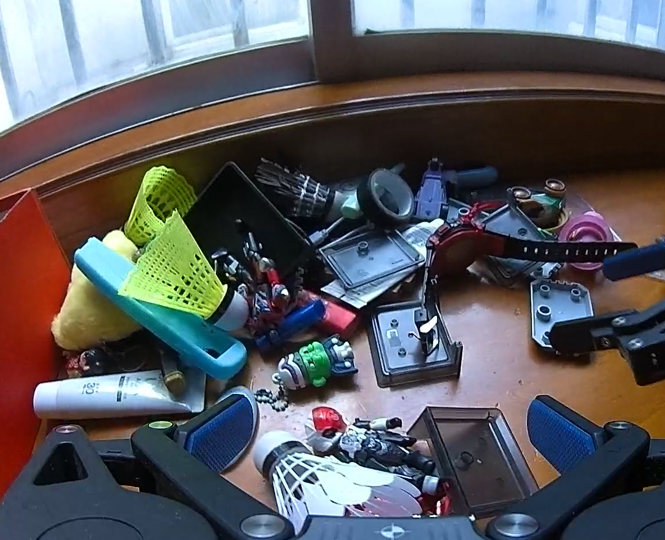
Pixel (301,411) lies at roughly 23.2 centimetres from the camera.
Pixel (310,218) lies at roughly 34.2 centimetres from the camera.
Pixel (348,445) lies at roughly 19.2 centimetres from the camera.
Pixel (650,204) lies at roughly 36.2 centimetres from the camera.
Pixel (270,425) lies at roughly 22.7 centimetres from the camera.
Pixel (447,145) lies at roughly 39.1 centimetres from the camera.
